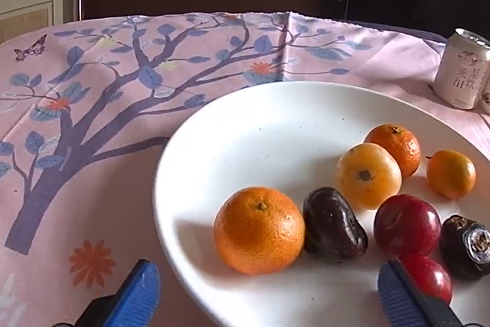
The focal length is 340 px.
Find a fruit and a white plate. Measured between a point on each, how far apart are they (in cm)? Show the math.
Fruit: pixel (258, 226), depth ≈ 15.9 cm
White plate: pixel (314, 318), depth ≈ 16.4 cm
Offset across the image ≈ 5.7 cm
Depth offset = 16.4 − 15.9 = 0.5 cm
Total distance = √(offset across the image² + depth offset²) = √(5.7² + 0.5²) = 5.7 cm
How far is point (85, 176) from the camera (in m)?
0.23
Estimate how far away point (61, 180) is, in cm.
22.7
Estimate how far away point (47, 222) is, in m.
0.20
